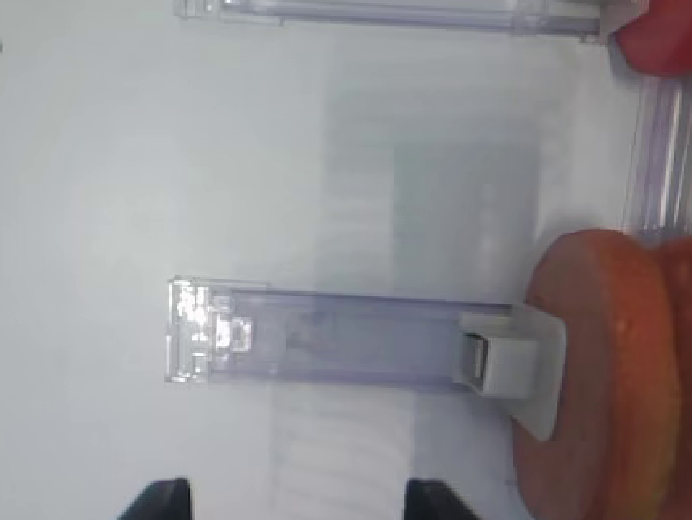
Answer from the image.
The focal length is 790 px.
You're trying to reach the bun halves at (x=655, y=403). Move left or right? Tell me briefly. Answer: From what I can see, right.
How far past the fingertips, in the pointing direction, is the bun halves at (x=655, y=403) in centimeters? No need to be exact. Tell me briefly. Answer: Roughly 7 cm ahead of the tips.
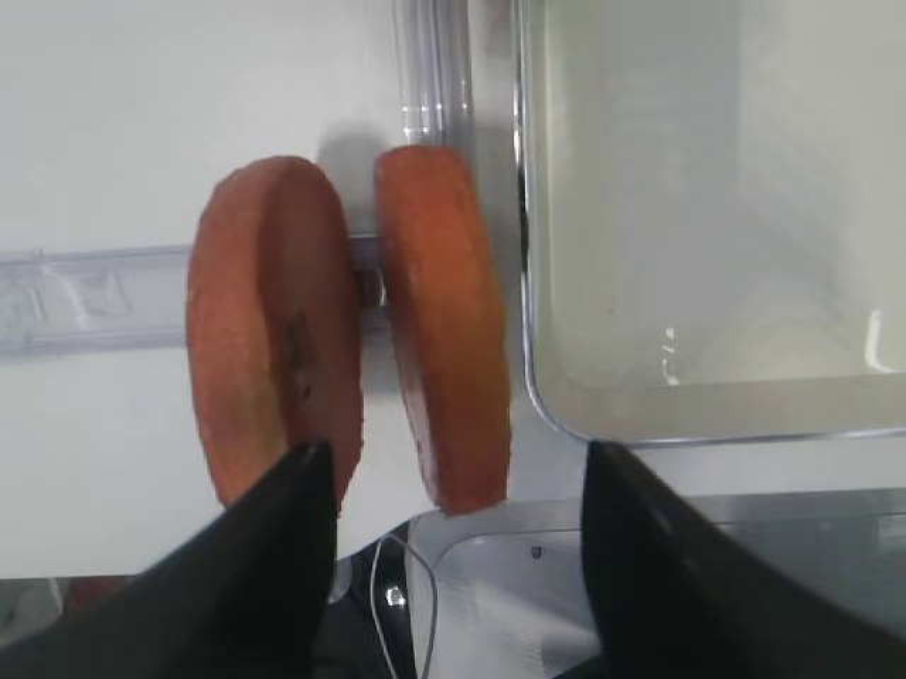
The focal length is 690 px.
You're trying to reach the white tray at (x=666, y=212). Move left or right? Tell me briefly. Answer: From what I can see, right.
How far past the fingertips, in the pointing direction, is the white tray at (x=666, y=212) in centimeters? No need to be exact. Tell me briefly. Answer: Roughly 12 cm ahead of the tips.
